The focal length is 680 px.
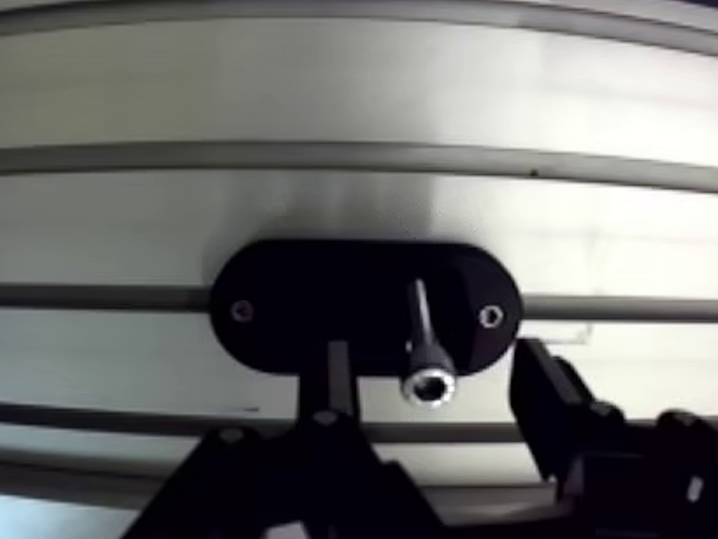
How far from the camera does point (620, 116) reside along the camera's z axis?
0.21 metres

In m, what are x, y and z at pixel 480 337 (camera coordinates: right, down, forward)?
(0.040, 0.023, 0.221)

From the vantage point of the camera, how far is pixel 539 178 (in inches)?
8.73

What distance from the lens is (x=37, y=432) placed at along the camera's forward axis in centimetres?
24.1

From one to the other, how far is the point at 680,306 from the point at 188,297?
0.606ft

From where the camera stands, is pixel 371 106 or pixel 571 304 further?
pixel 571 304

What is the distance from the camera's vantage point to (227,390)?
237 millimetres

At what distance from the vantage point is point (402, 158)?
223mm

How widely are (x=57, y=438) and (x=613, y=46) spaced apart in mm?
253

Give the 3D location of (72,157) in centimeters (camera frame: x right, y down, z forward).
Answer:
(-10.0, -4.0, 21.9)

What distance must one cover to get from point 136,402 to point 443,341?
11.5 centimetres

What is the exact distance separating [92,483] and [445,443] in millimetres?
140

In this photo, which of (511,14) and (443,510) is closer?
(511,14)

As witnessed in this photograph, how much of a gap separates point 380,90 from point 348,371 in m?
0.10

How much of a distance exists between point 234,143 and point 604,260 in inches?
5.30

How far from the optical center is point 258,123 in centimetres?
21.3

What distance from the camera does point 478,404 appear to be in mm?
243

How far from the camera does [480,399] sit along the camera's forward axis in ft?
0.80

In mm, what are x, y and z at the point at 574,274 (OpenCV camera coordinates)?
(76, 1, 230)

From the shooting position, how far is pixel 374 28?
206 millimetres

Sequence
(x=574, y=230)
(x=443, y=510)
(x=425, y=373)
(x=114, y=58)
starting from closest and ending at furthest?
(x=425, y=373) < (x=114, y=58) < (x=574, y=230) < (x=443, y=510)

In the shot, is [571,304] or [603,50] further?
[571,304]

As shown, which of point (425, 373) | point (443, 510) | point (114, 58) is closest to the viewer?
point (425, 373)
